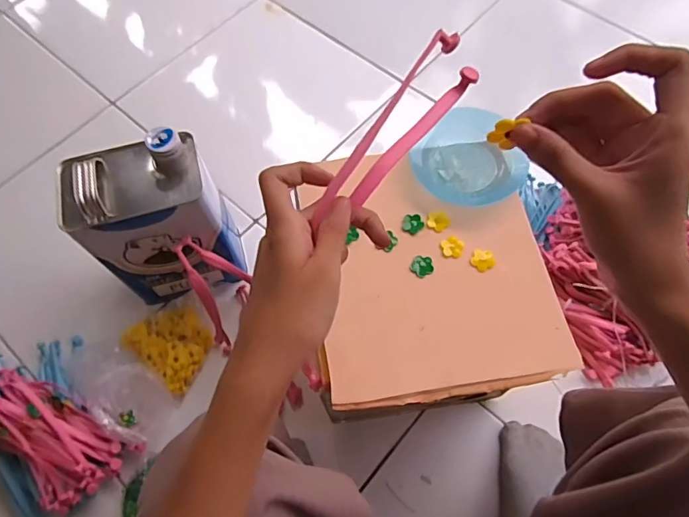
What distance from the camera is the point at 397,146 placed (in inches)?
12.57

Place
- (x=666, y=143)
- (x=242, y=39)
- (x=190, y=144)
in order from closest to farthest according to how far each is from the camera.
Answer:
(x=666, y=143) → (x=190, y=144) → (x=242, y=39)

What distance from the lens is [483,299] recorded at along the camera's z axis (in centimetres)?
49.6

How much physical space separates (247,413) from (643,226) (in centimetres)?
21.2

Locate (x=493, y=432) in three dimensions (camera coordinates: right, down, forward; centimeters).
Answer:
(19.8, 23.1, 65.4)

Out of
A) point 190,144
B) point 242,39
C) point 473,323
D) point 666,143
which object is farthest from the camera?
point 242,39

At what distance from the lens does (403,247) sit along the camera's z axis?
0.524 meters

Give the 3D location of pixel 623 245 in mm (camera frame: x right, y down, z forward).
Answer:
(136, -6, 240)

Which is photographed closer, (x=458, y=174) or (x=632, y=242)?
(x=632, y=242)

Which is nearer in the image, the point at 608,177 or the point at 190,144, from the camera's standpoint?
the point at 608,177

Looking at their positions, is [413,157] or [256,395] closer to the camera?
[256,395]

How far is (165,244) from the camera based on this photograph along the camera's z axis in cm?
62.5

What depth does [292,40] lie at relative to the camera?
1052 mm

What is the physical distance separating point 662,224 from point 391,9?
3.011 ft

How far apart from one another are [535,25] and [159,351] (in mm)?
966

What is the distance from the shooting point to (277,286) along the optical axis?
0.263m

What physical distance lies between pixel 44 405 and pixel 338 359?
40.4 cm

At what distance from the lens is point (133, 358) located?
2.269 feet

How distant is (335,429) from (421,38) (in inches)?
31.50

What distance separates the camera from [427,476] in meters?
0.645

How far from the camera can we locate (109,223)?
57.4 centimetres

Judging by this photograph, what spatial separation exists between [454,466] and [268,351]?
0.486 m

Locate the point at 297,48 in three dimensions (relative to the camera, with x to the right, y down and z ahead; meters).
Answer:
(-0.098, -0.447, 1.058)
